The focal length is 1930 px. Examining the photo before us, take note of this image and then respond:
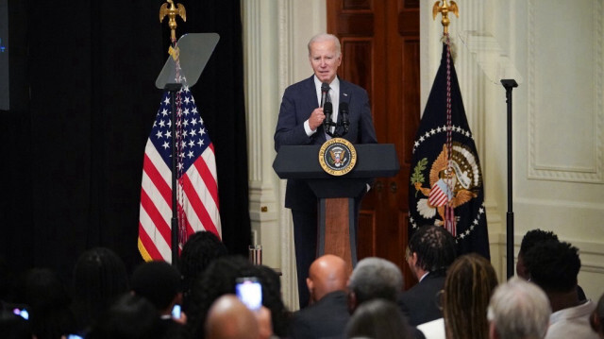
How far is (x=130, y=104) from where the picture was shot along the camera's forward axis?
13.5 metres

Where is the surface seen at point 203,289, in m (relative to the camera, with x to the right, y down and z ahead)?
(-0.32, 0.39, 6.27)

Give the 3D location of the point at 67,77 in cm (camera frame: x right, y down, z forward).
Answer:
(-157, -61, 1289)

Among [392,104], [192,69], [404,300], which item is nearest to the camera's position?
[404,300]

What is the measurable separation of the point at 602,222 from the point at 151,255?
10.0ft

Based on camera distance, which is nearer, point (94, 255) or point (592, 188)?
point (94, 255)

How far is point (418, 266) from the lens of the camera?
887 cm

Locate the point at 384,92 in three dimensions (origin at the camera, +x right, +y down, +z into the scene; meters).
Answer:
(0.63, -0.59, 14.83)

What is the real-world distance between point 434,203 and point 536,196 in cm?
87

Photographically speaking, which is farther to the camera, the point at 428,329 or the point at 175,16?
the point at 175,16

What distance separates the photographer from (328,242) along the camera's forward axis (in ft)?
33.8

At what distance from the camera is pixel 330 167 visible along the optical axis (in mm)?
10074

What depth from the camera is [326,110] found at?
10.2 metres

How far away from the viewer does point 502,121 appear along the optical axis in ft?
44.3

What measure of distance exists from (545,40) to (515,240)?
1407 mm

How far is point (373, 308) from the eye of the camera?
201 inches

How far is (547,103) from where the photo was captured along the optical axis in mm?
13054

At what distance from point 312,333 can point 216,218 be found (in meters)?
6.46

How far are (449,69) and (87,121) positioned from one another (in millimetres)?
2460

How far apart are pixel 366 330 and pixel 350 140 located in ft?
19.6

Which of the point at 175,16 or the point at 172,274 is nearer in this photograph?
the point at 172,274

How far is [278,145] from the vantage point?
1080 centimetres

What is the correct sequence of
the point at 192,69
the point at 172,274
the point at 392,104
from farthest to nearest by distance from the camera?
1. the point at 392,104
2. the point at 192,69
3. the point at 172,274
